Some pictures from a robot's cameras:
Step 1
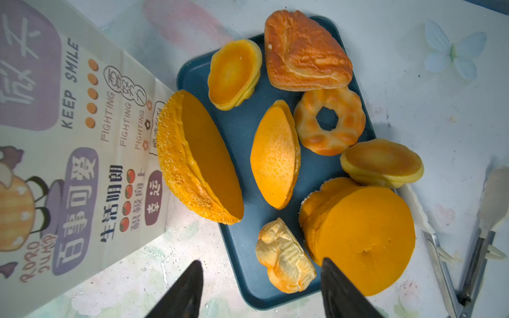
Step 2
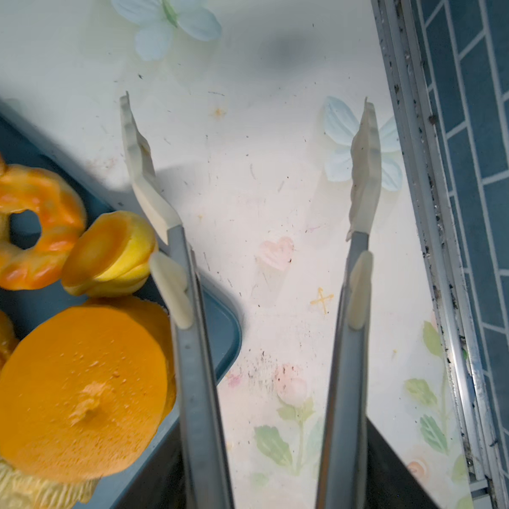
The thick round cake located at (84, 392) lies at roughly 20.3 centimetres from the camera.
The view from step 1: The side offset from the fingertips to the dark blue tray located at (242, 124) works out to 2.3 centimetres left.
